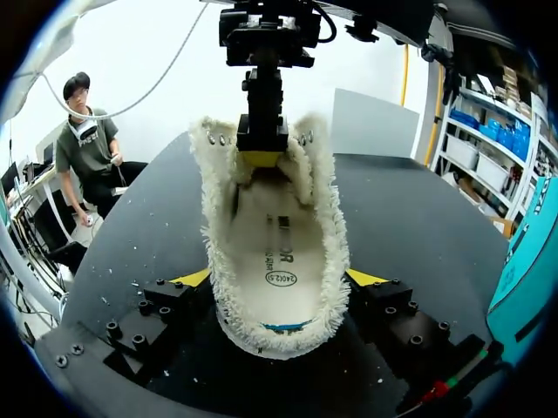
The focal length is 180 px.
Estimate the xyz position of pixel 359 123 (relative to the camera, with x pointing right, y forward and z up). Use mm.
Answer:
(170, 340, 180)

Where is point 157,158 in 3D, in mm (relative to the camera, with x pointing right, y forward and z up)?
(-276, 339, 109)

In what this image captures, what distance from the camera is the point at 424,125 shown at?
4.719ft

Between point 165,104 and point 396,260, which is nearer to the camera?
point 396,260

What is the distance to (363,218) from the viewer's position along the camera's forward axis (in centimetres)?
19.1

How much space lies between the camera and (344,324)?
0.097 meters

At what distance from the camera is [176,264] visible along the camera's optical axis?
129 mm

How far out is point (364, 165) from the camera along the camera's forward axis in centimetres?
32.6

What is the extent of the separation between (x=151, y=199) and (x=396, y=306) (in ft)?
0.892

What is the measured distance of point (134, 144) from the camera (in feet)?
3.952

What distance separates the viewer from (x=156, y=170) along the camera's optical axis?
0.287 m

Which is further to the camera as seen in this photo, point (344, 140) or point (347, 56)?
point (347, 56)

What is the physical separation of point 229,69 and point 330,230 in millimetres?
1454

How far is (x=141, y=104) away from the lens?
3.302 feet

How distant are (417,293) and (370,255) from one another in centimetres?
5.7

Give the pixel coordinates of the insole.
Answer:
[283,253]

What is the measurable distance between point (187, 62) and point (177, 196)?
1.397 metres

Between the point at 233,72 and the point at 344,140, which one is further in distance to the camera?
the point at 233,72
